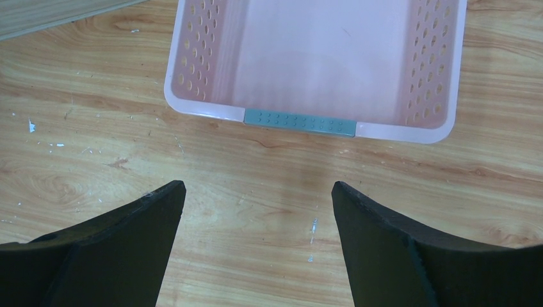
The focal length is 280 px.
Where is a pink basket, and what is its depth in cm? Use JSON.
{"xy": [344, 65], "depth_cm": 27.7}
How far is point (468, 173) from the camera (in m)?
0.259
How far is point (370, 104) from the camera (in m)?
0.272
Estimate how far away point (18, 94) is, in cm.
31.3
